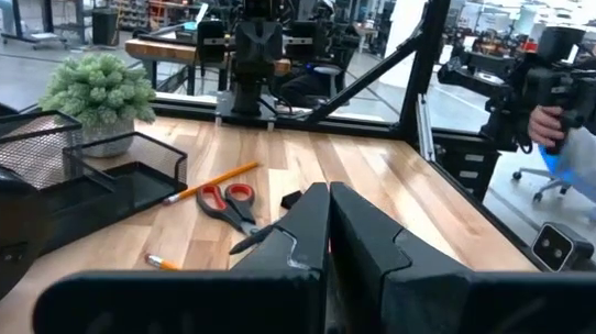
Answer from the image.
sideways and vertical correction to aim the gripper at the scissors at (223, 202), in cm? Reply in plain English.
Needs 11.0 cm to the left and 17.1 cm down to point at the scissors at (223, 202).
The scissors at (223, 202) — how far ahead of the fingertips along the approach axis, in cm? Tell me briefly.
About 29.4 cm along the axis.
